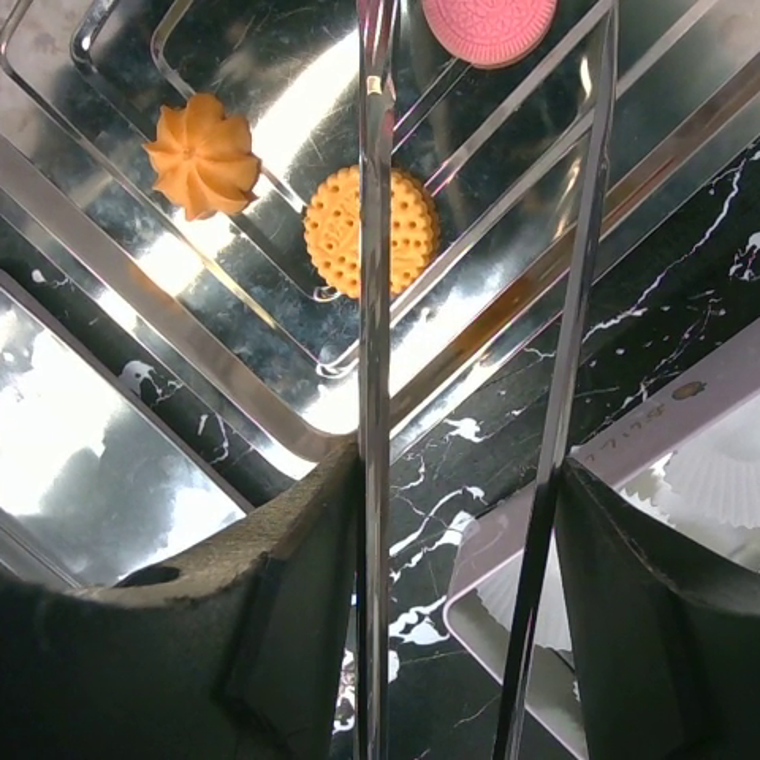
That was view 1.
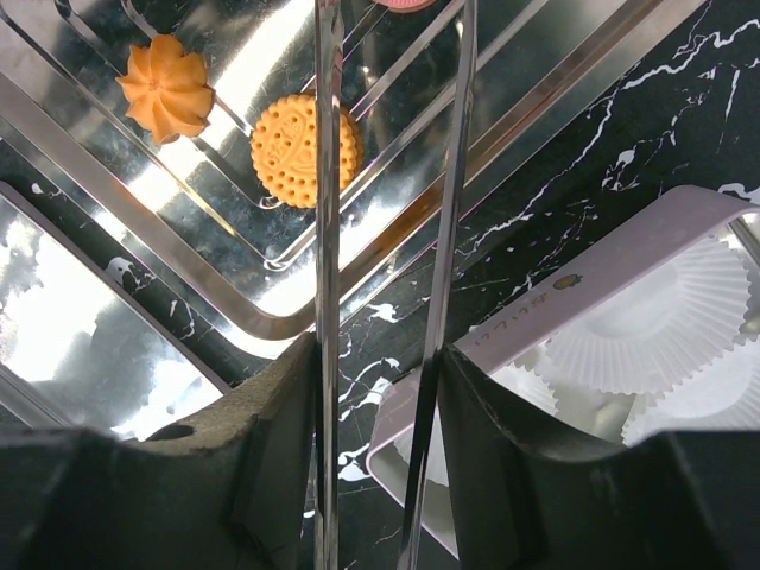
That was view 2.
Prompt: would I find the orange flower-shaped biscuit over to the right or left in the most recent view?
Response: left

